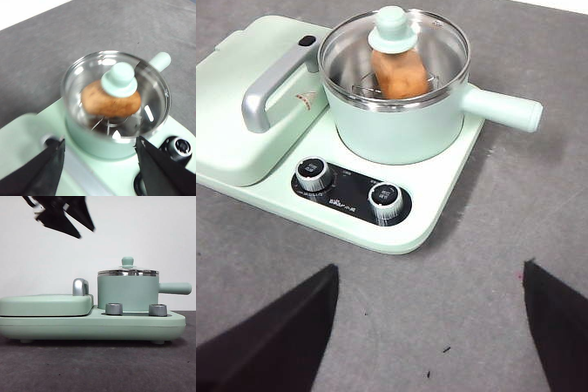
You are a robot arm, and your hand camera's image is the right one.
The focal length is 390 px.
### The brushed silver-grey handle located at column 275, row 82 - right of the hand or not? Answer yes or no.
No

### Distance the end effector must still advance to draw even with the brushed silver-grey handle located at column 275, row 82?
312 millimeters along the approach axis.

